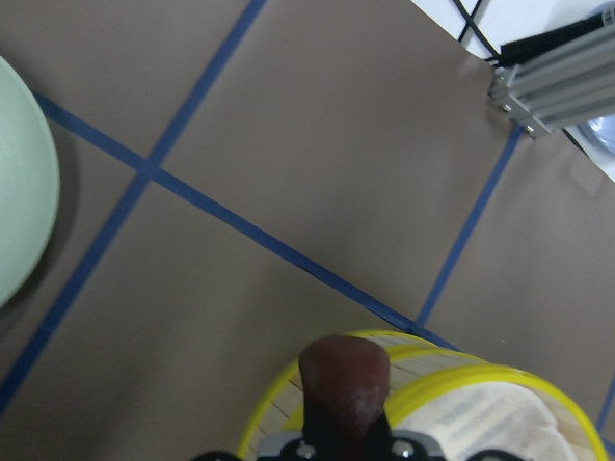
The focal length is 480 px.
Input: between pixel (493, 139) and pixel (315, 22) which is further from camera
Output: That's pixel (493, 139).
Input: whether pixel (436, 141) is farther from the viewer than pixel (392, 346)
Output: yes
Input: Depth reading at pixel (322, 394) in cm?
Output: 13.5 cm from the camera.
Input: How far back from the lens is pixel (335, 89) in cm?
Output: 37.5 cm, roughly.
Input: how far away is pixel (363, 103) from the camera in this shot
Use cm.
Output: About 38.5 cm from the camera.
